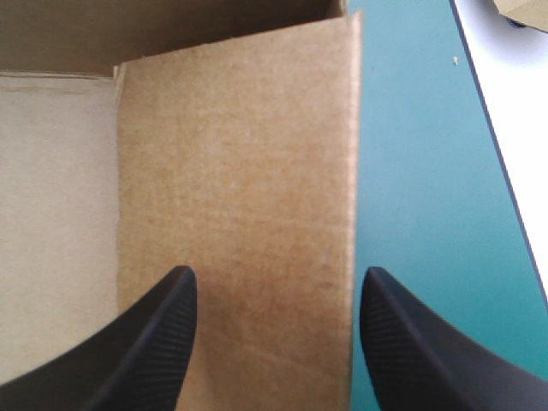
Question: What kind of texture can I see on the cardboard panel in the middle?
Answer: Faint, slightly wavy ridges

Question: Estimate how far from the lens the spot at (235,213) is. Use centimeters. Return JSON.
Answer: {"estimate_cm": 12.4}

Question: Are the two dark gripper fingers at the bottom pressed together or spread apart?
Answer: They are spread apart.

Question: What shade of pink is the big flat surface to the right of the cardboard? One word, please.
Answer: Teal

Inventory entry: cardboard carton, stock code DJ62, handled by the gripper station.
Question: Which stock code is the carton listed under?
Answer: Stock code DJ62

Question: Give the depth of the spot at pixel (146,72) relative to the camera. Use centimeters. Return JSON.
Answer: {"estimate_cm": 15.9}

